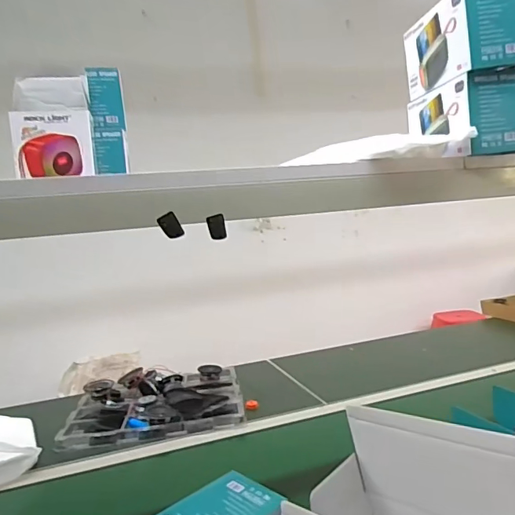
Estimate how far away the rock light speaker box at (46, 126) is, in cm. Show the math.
Endpoints: (51, 77), (51, 177)
Actual size ≈ 13.5 cm
Size in the image = 177 − 77 = 100 px
Focal length ≈ 470 px
Depth = focal length × actual size / size in the image = 470 × 13.5 / 100 = 63.5 cm
